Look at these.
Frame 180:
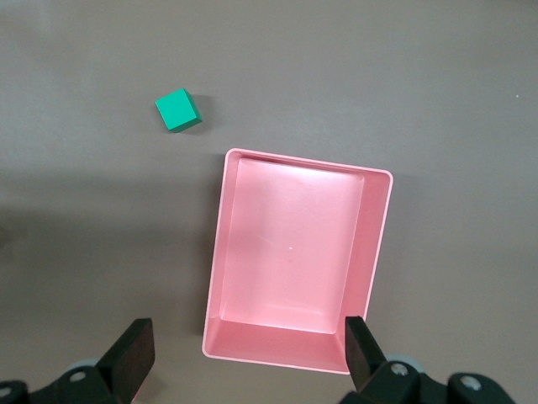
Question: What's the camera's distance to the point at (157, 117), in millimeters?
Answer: Approx. 544 mm.

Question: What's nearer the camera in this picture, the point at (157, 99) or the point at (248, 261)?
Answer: The point at (157, 99).

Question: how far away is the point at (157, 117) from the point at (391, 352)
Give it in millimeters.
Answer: Approx. 599 mm.

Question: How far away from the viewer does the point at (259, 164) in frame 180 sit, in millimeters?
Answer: Approx. 555 mm.

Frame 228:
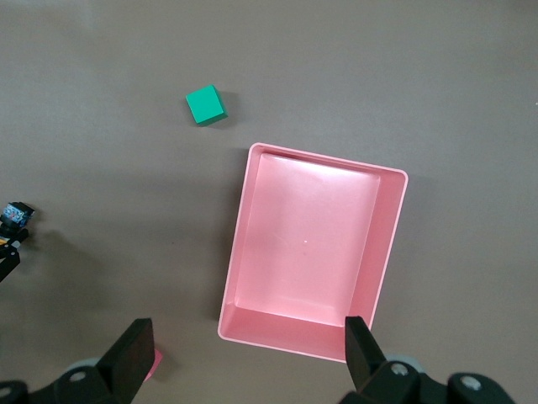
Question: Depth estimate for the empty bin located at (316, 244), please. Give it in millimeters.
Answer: Approx. 601 mm.

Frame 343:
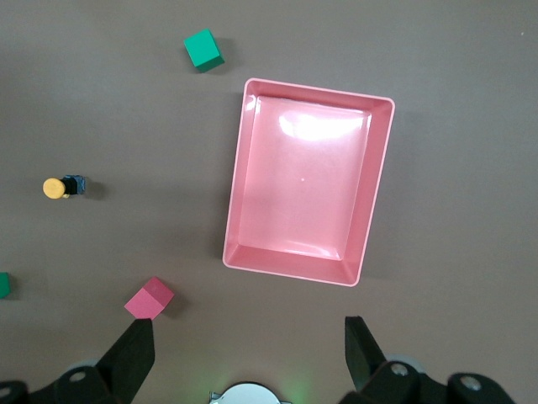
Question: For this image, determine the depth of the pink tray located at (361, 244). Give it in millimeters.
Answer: Approx. 567 mm.

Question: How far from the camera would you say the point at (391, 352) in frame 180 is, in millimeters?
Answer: Approx. 607 mm.

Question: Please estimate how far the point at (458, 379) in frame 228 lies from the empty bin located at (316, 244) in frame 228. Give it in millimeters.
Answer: Approx. 505 mm.

